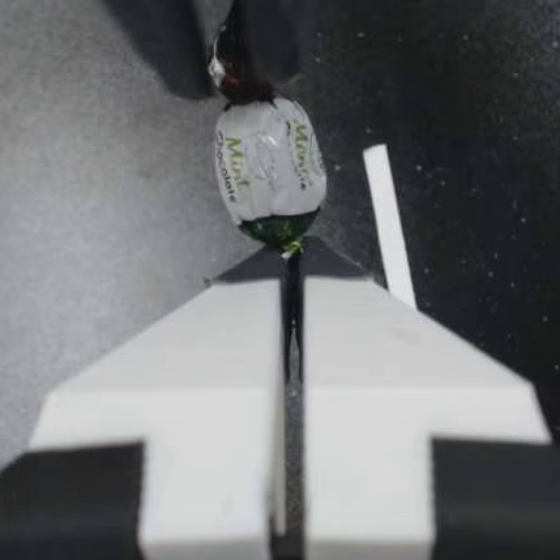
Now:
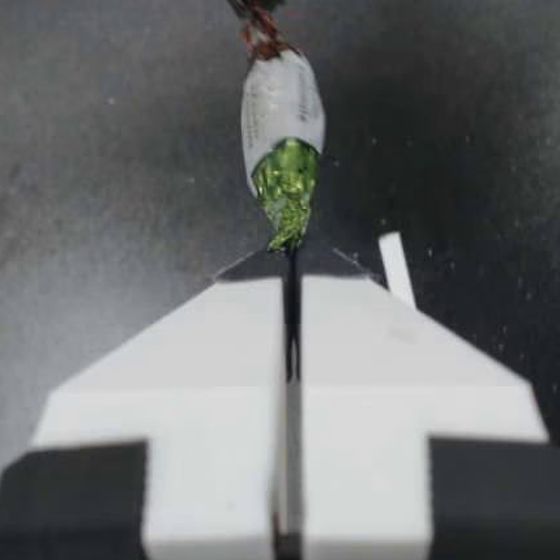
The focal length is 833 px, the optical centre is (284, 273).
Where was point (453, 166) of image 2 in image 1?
[448, 69]
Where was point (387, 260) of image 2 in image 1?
[371, 174]
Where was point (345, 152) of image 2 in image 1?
[327, 46]
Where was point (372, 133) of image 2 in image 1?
[358, 25]
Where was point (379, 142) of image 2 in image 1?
[366, 37]
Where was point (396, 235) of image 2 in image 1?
[382, 148]
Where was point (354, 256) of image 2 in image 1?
[336, 168]
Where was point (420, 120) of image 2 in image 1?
[413, 12]
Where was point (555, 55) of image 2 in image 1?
out of view
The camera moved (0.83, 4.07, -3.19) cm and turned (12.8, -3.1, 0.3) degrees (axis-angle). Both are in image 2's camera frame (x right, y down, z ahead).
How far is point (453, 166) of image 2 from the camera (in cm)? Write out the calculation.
Match in image 1: (448, 69)
Lens distortion: small
Without the rotation = (448, 69) rotated by (-12.8, 3.1, -0.3) degrees = (489, 257)
Shift in y = 257 − 166 = 91 px
Pixels from centre = 257 − 273 = -16 px
Depth = (focal length × move down − pixels from centre × move ahead) ÷ shift = (833 × 4.07 − (-16) × (-3.19)) ÷ 91 = (3390.31 − 51.04) ÷ 91 = 3339.27 ÷ 91 = 36.7 cm
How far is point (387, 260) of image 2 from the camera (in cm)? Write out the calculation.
Match in image 1: (371, 174)
Lens distortion: small
Without the rotation = (371, 174) rotated by (-12.8, 3.1, -0.3) degrees = (417, 360)
Shift in y = 360 − 260 = 100 px
Pixels from centre = 360 − 273 = 87 px
Depth = (focal length × move down − pixels from centre × move ahead) ÷ shift = (833 × 4.07 − 87 × (-3.19)) ÷ 100 = (3390.31 − (-277.53)) ÷ 100 = 3667.84 ÷ 100 = 36.7 cm
